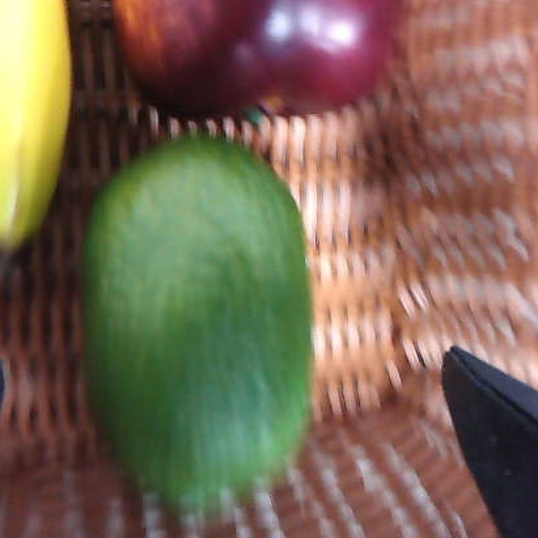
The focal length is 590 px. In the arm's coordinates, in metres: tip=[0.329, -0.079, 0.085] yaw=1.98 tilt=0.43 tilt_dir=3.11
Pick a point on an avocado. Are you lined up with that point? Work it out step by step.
Avocado: pixel (197, 316)
Where the gripper would land: (230, 367)
Offset right in the picture ≈ -0.008 m
Offset up in the picture ≈ 0.012 m
Picture right, in the arm's axes = (cos(yaw), sin(yaw)) = (cos(1.98), sin(1.98)) = (-0.398, 0.917)
Picture up, in the arm's axes = (-sin(yaw), cos(yaw)) = (-0.917, -0.398)
Move = offset right × picture right + offset up × picture up = -0.008 × (-0.398, 0.917) + 0.012 × (-0.917, -0.398) = (-0.008, -0.012) m
Target = tip + move = (0.329, -0.079) + (-0.008, -0.012) = (0.321, -0.091) m
Length of the move = √((-0.008)² + (-0.012)²) = 0.014 m
Lined up (within 0.02 m)? 0.014 < 0.02, so yes
